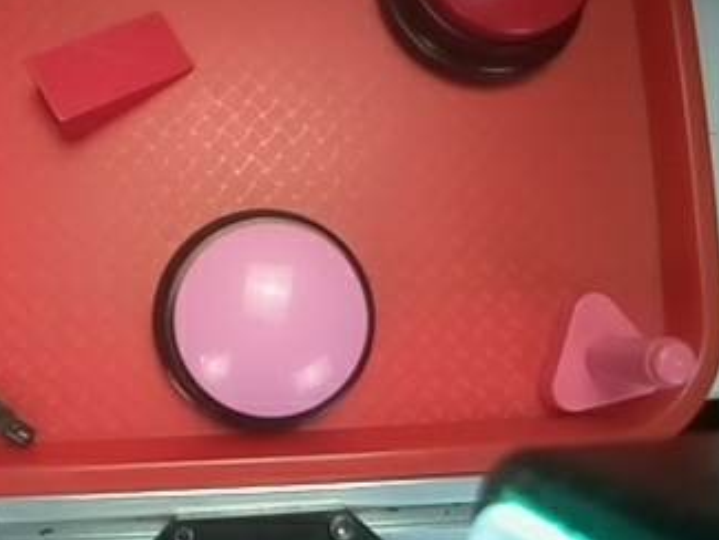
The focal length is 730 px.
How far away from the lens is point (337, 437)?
297 mm

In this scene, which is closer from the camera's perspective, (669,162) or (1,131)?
(1,131)

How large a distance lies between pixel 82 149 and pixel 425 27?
0.484 feet

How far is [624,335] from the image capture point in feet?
1.035

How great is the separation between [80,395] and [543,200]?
20.9 cm

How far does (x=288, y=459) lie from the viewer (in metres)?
0.285

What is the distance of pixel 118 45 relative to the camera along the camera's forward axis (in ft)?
0.935

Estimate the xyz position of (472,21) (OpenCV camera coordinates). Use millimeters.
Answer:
(43, -95, 295)

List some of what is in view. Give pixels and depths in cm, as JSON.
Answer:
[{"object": "tray", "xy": [195, 454], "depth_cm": 28.1}, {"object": "pink button", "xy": [264, 319], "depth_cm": 26.3}]

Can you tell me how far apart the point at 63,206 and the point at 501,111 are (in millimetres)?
188

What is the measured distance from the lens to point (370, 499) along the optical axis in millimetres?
288

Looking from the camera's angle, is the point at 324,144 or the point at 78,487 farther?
the point at 324,144

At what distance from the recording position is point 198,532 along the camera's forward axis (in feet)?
0.873

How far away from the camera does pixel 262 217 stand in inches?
10.88

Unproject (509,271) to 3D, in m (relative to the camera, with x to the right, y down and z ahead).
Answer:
(0.062, 0.001, 0.322)

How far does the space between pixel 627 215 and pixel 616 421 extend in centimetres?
8.7

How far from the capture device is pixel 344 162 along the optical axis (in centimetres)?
31.1
